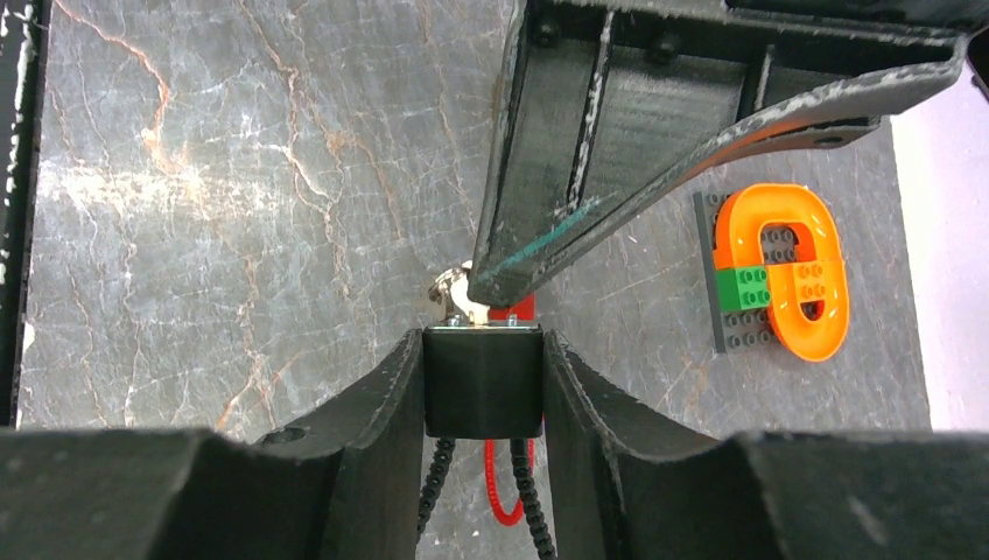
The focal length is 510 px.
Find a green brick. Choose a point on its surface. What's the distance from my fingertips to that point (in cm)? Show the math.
Where the fingertips would meet: pixel (486, 338), depth ≈ 15.0 cm
Green brick: pixel (743, 286), depth ≈ 37.1 cm
Forward = object depth - fingertip depth = 37.1 - 15.0 = 22.1 cm
Right of the fingertips ≈ 18.7 cm
Down from the fingertips ≈ -1.3 cm
Distance = sqrt(forward^2 + right^2 + down^2) = sqrt(22.1^2 + 18.7^2 + (-1.3)^2) = 29.0 cm
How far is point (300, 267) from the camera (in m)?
0.277
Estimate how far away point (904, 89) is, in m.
0.110
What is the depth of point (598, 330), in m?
0.349
